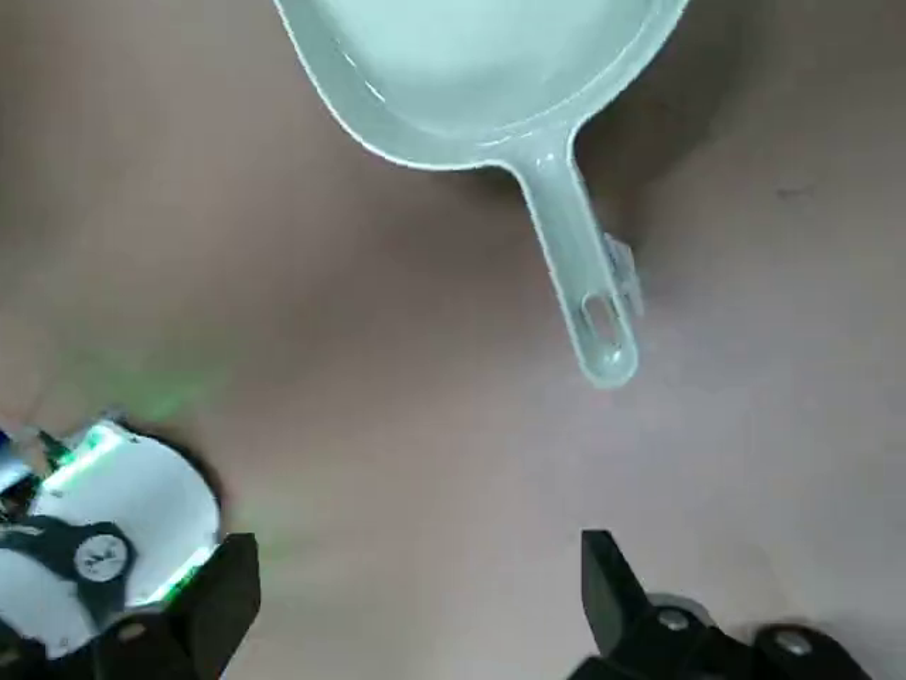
how far to strafe and how far to raise or lower to aim at the scoop Translate 0 millimeters to the right and 191 millimeters up.
What's the approach distance from the fingertips to the scoop? About 204 millimeters, forward only.
